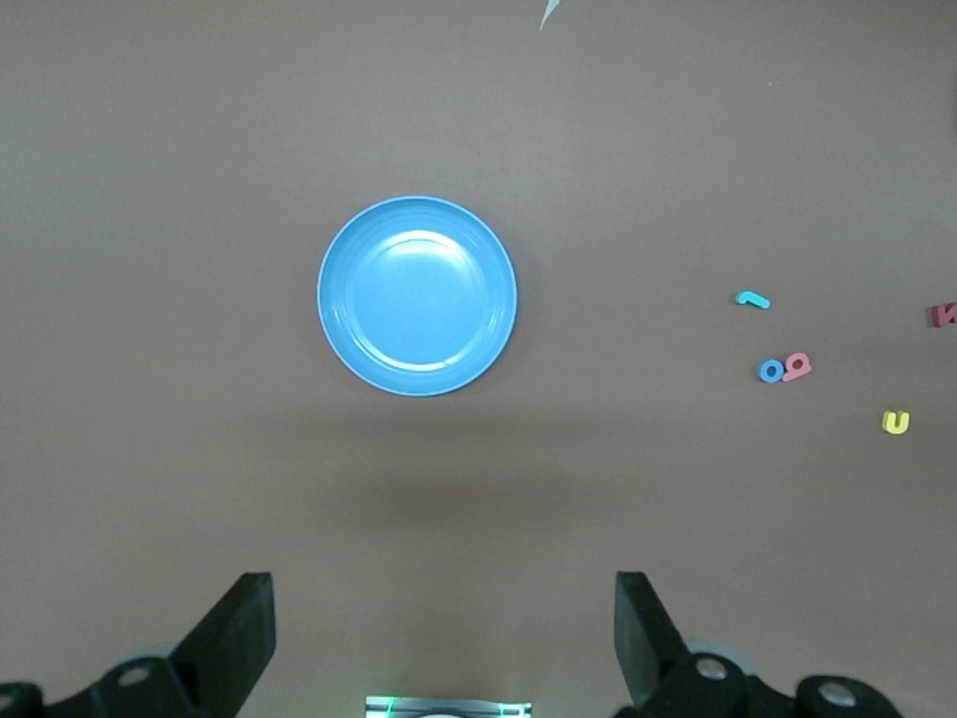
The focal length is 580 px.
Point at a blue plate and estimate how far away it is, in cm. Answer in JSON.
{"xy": [417, 296], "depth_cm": 59.1}
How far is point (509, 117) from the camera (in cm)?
57.2
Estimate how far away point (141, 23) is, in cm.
55.6
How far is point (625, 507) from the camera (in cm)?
63.7
